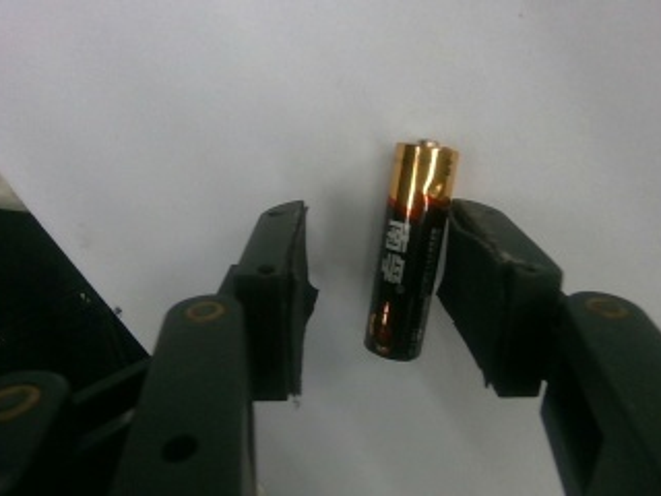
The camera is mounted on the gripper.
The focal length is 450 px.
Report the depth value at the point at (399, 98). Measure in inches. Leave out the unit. 4.2
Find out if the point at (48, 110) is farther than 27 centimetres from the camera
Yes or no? No.
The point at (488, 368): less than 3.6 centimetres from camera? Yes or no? No.
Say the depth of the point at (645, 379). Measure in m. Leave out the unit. 0.055
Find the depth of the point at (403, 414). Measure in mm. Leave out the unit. 119
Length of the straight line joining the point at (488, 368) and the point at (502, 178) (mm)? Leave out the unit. 49
